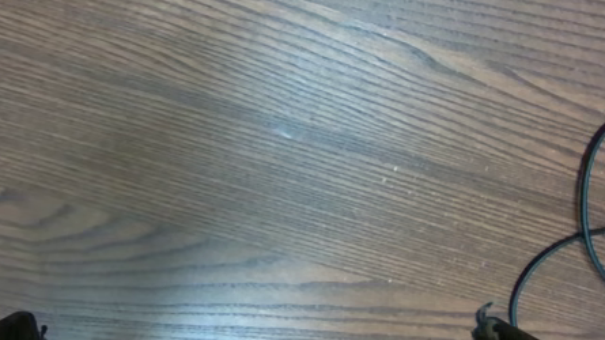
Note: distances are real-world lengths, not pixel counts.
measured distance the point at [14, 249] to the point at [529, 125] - 14.1 in
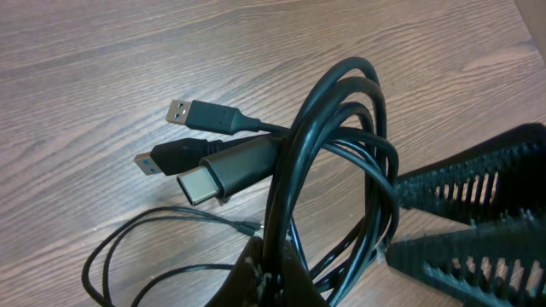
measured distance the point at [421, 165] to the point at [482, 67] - 11.0 in
